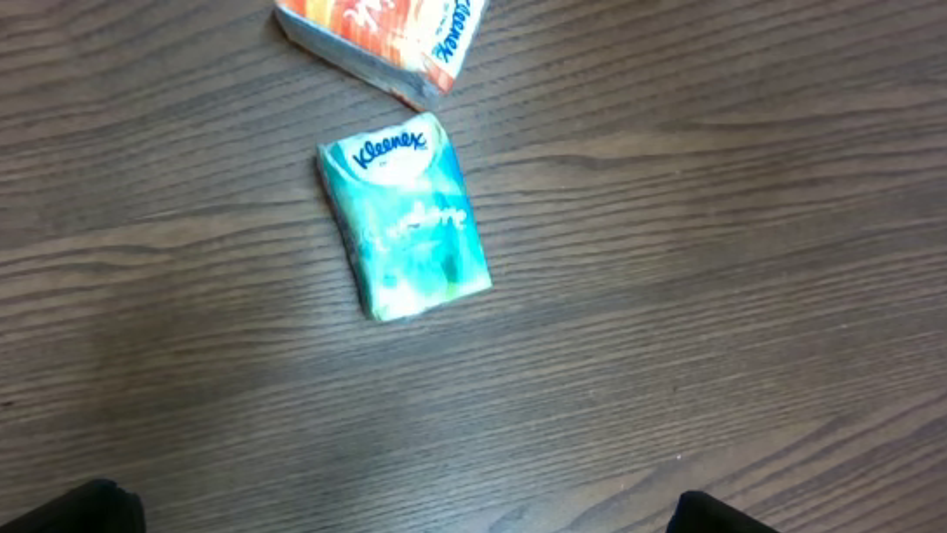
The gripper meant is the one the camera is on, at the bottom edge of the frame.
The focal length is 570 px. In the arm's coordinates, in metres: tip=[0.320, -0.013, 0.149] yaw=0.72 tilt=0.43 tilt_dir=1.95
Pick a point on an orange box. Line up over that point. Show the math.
Orange box: pixel (394, 40)
Where the gripper would land: (343, 373)
Offset right in the picture ≈ 0.018 m
Offset up in the picture ≈ 0.132 m
Picture right, in the arm's axes = (cos(yaw), sin(yaw)) = (cos(0.72), sin(0.72)) = (0.752, 0.659)
Picture up, in the arm's axes = (-sin(yaw), cos(yaw)) = (-0.659, 0.752)
Move = offset right · picture right + offset up · picture up = 0.018 · (0.752, 0.659) + 0.132 · (-0.659, 0.752) = (-0.073, 0.111) m
New position = tip + move = (0.320, -0.013) + (-0.073, 0.111) = (0.247, 0.098) m
Distance to move = √((-0.073)² + 0.111²) = 0.133 m
Lined up before moving (within 0.02 m)? 0.133 ≥ 0.02, so no
